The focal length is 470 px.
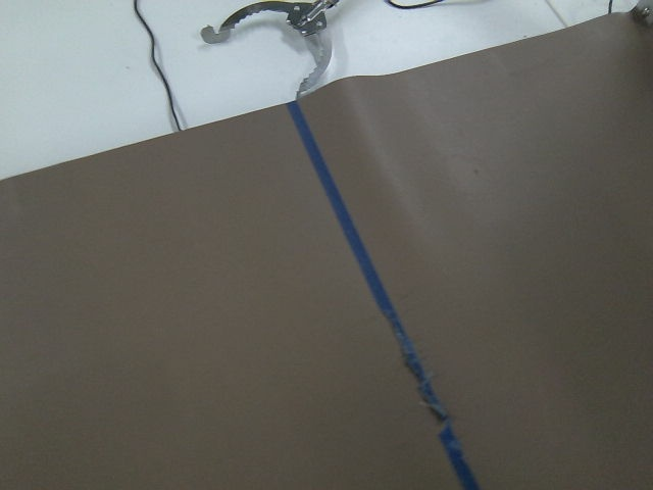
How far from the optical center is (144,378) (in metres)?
0.30

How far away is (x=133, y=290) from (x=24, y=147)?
20.3 cm

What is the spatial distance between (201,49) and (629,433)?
497 mm

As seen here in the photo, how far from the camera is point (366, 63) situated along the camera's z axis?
0.49 metres

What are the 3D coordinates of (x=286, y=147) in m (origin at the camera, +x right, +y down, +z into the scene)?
(-0.033, -0.080, 0.380)

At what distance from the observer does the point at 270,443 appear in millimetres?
293

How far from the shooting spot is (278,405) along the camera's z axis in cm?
30.2

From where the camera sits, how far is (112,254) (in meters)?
0.33

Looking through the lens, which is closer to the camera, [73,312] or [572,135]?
[73,312]

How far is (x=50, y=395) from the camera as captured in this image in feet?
0.95

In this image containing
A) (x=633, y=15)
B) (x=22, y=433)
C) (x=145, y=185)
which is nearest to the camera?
(x=22, y=433)

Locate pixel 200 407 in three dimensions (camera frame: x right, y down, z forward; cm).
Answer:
(-7.9, 10.0, 29.7)

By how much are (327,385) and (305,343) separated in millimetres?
31

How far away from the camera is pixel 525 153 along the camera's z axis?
40.2 centimetres

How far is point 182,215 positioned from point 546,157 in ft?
0.99

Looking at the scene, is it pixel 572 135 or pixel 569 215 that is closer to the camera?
pixel 569 215

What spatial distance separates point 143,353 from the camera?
0.31 metres

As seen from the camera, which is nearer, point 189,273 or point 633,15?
point 189,273

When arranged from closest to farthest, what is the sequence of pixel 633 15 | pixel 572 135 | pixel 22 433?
pixel 22 433 → pixel 572 135 → pixel 633 15

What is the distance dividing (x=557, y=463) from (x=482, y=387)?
0.213 ft

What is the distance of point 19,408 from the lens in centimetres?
28.6

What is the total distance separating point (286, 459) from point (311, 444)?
0.058 feet

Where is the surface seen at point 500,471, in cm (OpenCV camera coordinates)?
(10.9, 14.1, 29.9)
